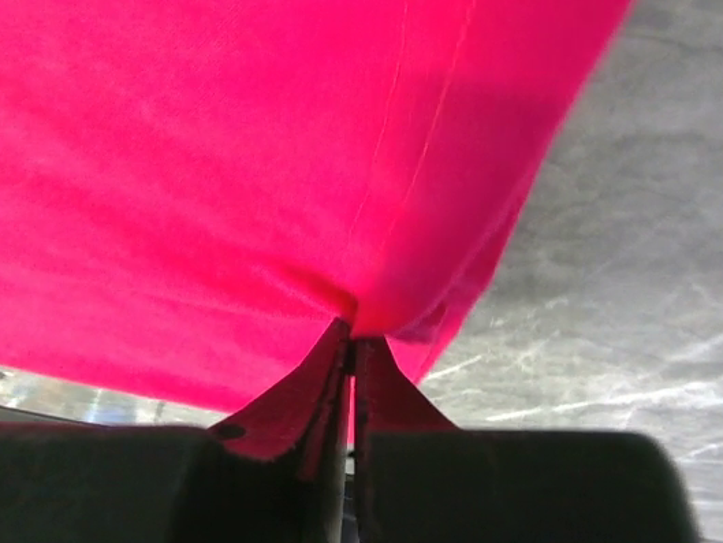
camera to the spot at pixel (306, 400) distance pls
Measure in m. Leave out the unit.
0.090
Could you figure out which of the spot at pixel (439, 432) and the spot at pixel (599, 382) is farther away?
spot at pixel (599, 382)
Is the spot at pixel (53, 386) farther from the camera than the spot at pixel (32, 333), or is it the other way around?
spot at pixel (53, 386)
What depth would a depth sensor at the camera report for the spot at pixel (192, 281), in m? Leave out the unit.
0.145
what is distance of the spot at pixel (172, 323) to the camera
Measure in m. Leave out the unit.
0.174
